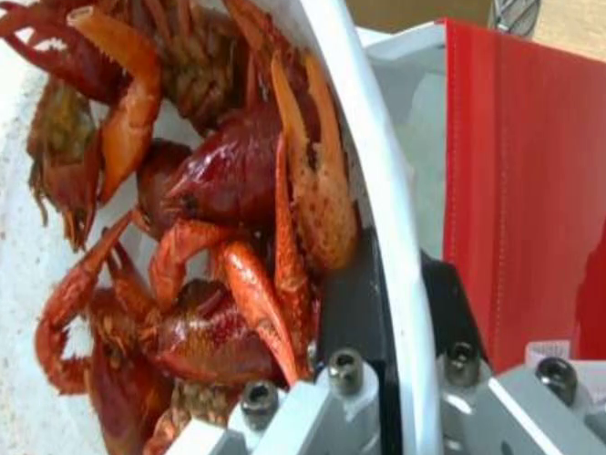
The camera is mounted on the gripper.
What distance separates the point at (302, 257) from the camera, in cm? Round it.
13 centimetres
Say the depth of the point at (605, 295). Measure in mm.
203 millimetres
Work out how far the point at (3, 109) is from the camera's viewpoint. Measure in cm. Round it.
19 centimetres
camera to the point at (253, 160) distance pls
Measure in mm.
139 millimetres
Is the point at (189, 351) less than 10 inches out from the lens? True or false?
True
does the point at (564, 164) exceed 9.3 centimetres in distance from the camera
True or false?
True
